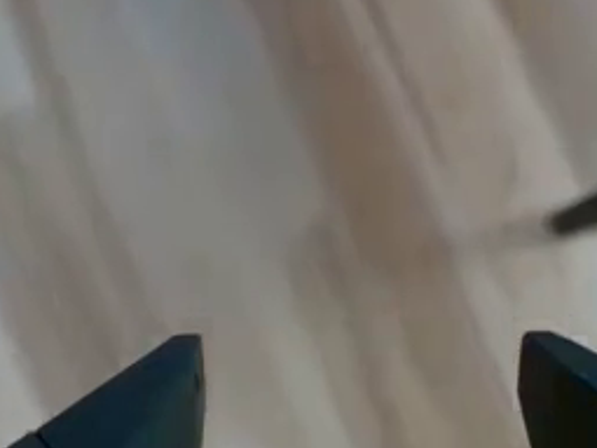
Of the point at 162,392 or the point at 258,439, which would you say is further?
the point at 258,439

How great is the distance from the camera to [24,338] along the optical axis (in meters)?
0.282

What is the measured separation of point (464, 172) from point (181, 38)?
122 millimetres

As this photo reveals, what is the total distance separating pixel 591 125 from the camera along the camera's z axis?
11.91 inches

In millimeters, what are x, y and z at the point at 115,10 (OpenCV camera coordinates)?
(-71, -83, 297)

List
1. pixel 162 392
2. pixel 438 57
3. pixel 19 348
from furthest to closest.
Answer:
pixel 438 57, pixel 19 348, pixel 162 392

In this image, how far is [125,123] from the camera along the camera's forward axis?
0.293 meters

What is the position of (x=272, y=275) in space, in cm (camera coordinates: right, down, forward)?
(-1.0, 2.0, 29.0)

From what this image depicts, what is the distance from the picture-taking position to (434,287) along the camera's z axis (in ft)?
0.959

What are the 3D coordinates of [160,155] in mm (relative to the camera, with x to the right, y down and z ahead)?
(-53, -26, 292)

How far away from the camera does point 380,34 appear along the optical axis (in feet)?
0.990

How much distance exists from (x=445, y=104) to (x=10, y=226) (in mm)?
174

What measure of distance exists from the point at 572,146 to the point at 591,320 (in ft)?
0.225

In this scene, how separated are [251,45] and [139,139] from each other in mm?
57

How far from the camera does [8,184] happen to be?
0.946ft

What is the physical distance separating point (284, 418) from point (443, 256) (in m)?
0.086

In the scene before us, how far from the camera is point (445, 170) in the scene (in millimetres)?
297

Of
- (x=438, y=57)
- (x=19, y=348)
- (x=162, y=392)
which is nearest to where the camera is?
(x=162, y=392)

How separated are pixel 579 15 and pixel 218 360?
0.198m

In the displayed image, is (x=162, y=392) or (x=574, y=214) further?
(x=574, y=214)

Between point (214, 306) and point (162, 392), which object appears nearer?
point (162, 392)

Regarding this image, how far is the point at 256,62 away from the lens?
0.978 ft

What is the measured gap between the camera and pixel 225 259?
0.289m
